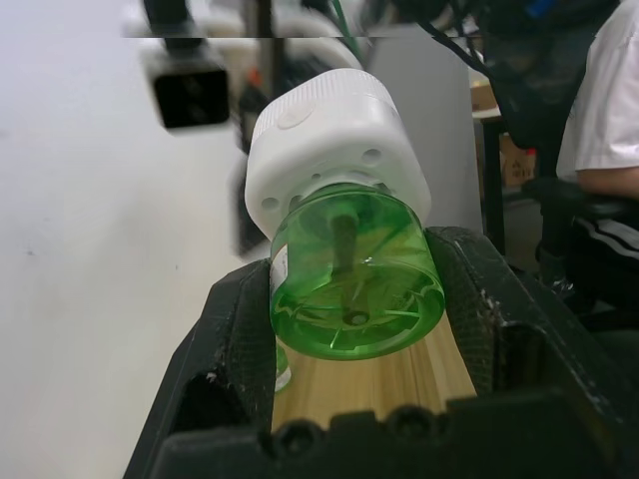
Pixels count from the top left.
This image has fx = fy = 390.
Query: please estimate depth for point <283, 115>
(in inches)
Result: Roughly 4.7in
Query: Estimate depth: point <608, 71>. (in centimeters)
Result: Roughly 73.1cm
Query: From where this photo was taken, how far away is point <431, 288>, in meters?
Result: Roughly 0.088m
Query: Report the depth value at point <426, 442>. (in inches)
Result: Roughly 2.1in
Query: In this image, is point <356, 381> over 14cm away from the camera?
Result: Yes
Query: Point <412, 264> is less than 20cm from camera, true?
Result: Yes
